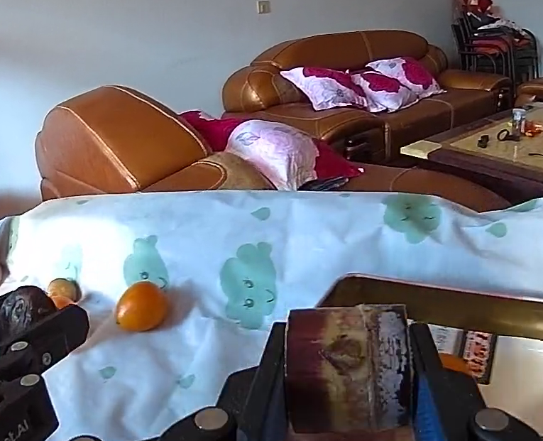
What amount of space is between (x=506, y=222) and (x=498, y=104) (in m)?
3.29

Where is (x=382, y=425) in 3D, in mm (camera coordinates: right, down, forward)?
(24, 48, 92)

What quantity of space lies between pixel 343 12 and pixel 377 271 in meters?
3.28

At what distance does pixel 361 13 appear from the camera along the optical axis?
317.8cm

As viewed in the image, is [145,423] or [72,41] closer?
[145,423]

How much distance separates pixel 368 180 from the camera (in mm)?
1525

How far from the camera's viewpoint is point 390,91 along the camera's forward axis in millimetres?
2568

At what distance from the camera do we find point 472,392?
82mm

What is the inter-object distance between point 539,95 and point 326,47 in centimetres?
171.0

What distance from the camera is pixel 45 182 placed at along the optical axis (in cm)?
189.2

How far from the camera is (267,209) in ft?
1.08

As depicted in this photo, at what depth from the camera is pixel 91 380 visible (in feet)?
0.88

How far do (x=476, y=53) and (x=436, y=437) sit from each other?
414.0 centimetres

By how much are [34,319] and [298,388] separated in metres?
0.13

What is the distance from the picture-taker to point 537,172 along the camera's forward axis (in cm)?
127.5

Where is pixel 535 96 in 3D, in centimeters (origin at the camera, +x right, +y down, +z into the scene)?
(202.6, -99.5, 285.6)

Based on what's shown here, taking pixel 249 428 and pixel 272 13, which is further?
pixel 272 13

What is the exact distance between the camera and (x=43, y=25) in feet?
6.27

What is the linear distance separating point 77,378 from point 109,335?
0.163 feet

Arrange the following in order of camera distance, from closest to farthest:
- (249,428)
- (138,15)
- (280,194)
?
(249,428) < (280,194) < (138,15)

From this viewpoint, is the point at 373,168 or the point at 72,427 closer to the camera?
the point at 72,427

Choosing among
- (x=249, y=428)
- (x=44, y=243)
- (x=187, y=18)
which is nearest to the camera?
(x=249, y=428)

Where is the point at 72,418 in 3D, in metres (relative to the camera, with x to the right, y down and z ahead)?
(-0.130, 0.121, 0.234)
